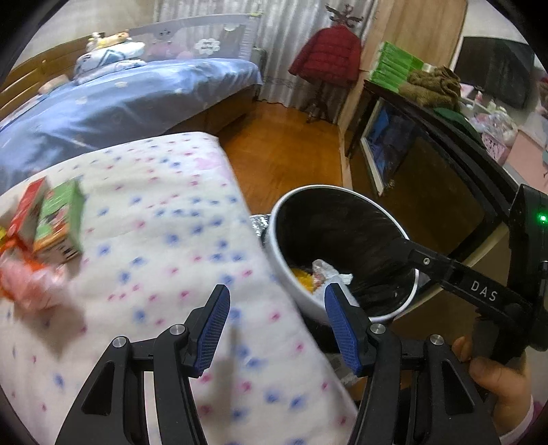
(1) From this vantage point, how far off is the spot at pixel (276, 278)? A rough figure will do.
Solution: About 0.17 m.
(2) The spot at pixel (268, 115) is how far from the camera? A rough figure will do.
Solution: Looks like 1.73 m.
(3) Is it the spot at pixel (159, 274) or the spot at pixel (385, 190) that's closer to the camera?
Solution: Going with the spot at pixel (159, 274).
